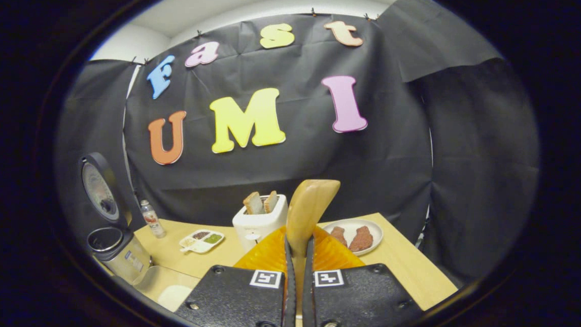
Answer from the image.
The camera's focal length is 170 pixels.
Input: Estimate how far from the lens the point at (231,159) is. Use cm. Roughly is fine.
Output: Roughly 71 centimetres from the viewpoint.
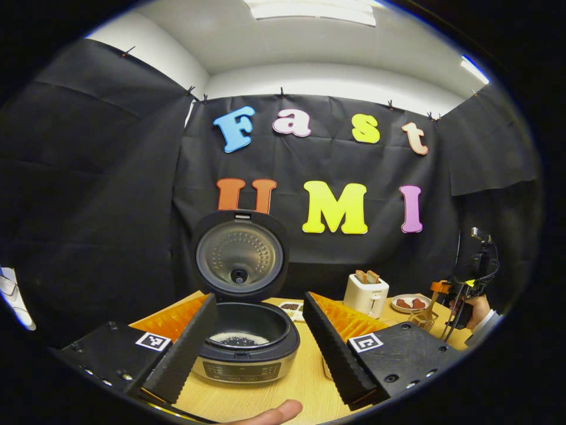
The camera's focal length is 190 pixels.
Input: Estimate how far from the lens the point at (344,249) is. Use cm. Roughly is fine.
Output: Roughly 91 centimetres from the viewpoint.
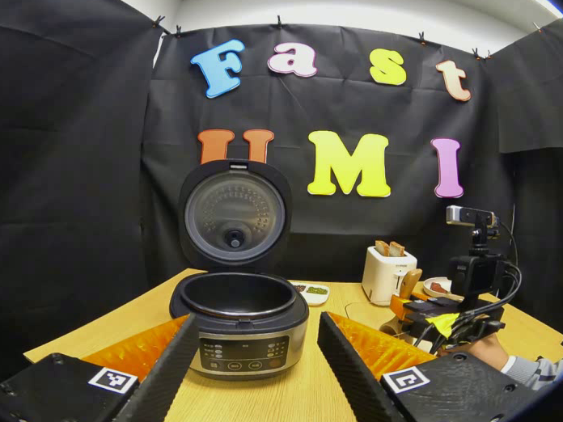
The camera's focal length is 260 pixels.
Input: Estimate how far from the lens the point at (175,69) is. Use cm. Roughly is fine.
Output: Roughly 99 centimetres from the viewpoint.
